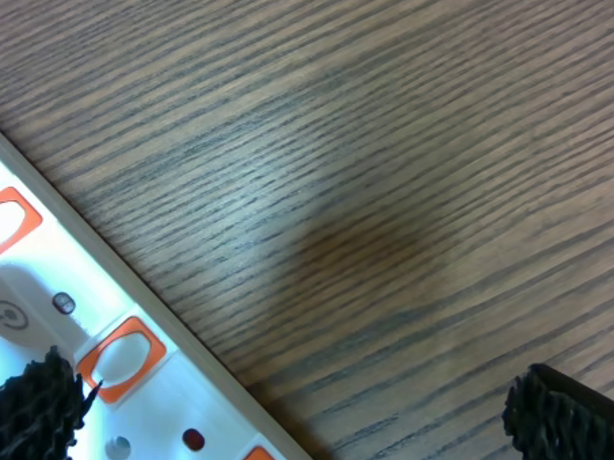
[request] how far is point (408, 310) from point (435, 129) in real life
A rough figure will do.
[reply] Approximately 6 cm.
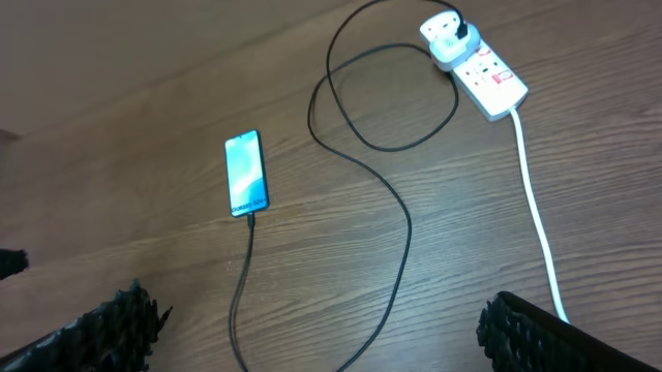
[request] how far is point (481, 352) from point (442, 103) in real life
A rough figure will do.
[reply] Approximately 36 cm.
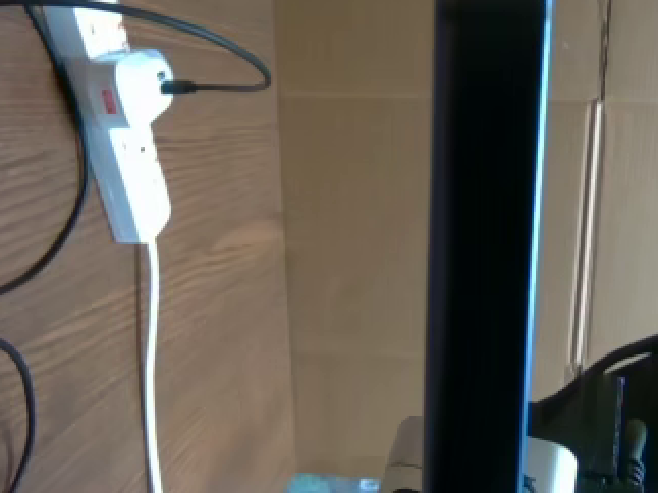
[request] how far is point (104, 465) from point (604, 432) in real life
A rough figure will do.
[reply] Approximately 50 cm.
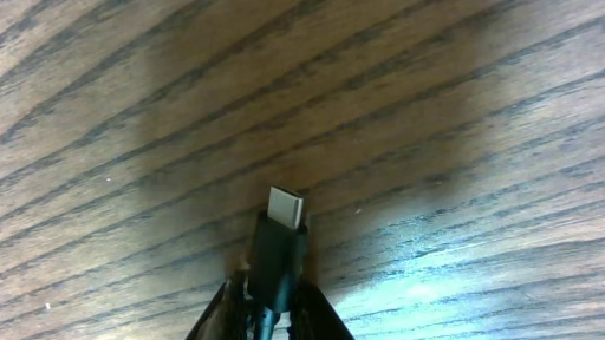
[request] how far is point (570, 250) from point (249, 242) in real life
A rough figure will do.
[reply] Approximately 7 cm.
